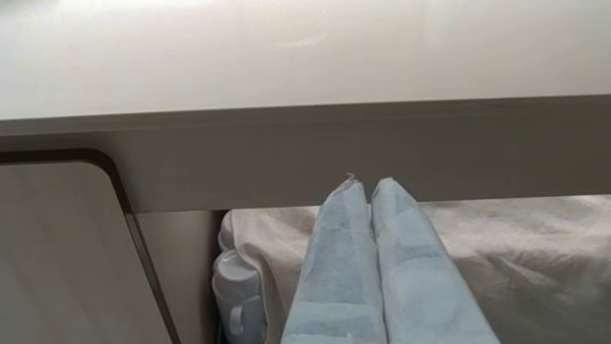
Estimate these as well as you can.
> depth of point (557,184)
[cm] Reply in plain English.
49 centimeters, roughly.
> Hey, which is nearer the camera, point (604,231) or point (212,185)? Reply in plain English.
Point (212,185) is closer to the camera.
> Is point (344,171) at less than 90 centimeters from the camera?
yep
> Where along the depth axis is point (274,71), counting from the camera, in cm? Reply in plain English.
Somewhere near 48 centimeters.
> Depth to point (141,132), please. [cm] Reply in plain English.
Depth: 47 centimeters.
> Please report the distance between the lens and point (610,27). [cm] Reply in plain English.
Estimated at 50 centimeters.
